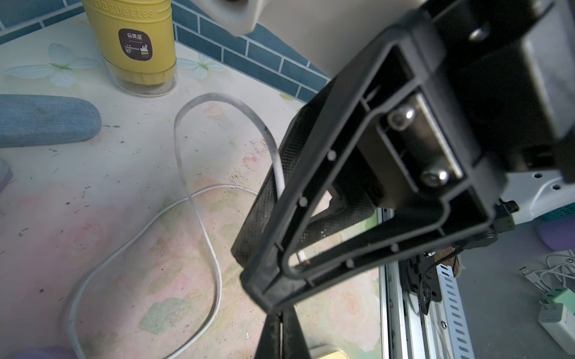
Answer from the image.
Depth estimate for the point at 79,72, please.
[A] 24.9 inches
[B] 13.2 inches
B
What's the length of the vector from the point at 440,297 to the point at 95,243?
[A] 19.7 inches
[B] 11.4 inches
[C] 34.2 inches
A
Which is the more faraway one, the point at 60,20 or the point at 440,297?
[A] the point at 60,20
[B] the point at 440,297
A
